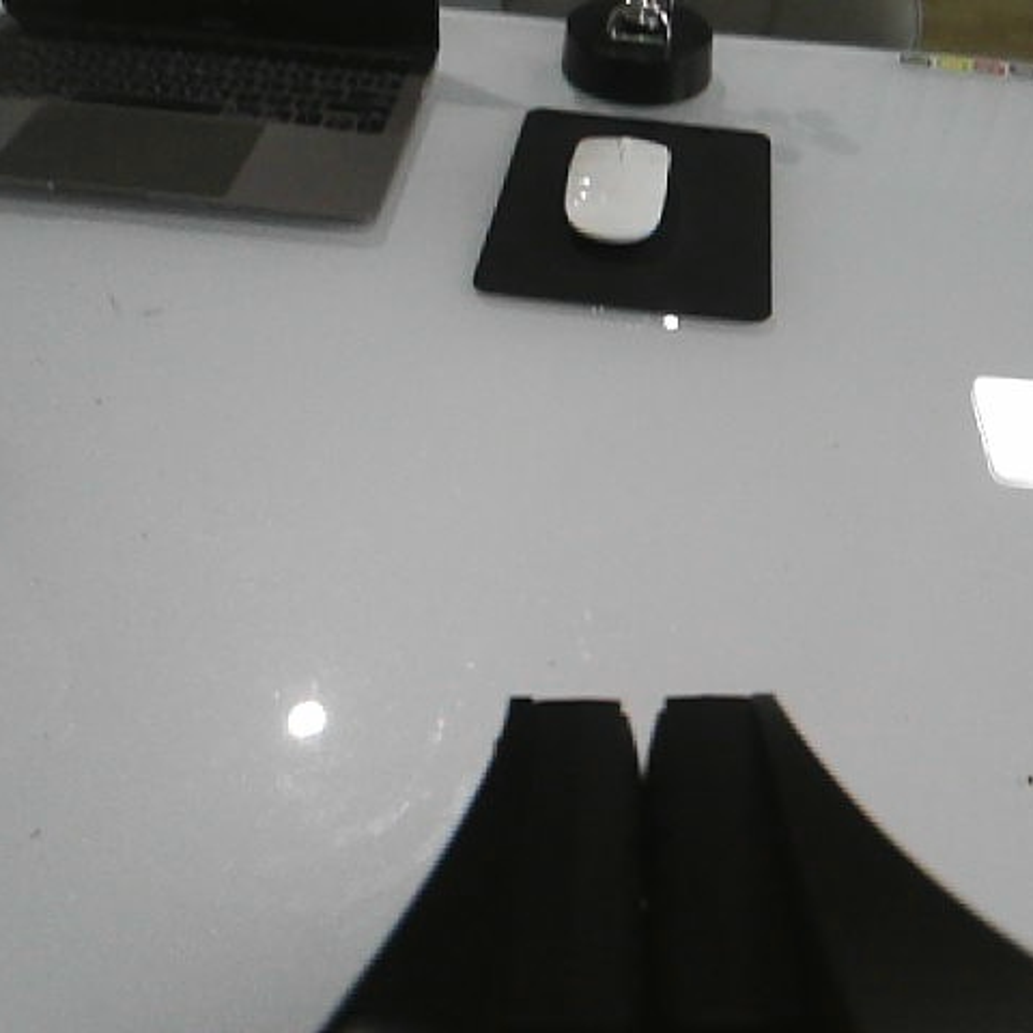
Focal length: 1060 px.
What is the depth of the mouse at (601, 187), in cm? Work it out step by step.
Actual size ≈ 5.8 cm
Edge pixels: (566, 182), (664, 196)
Size in the image = sqrt((664 - 566)^2 + (196 - 182)^2) = 99 px
Depth = focal length * actual size / size in the image = 1060 * 5.8 / 99 = 62.1 cm
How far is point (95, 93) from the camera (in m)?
0.67
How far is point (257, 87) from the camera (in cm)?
69.0
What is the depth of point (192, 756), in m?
0.37
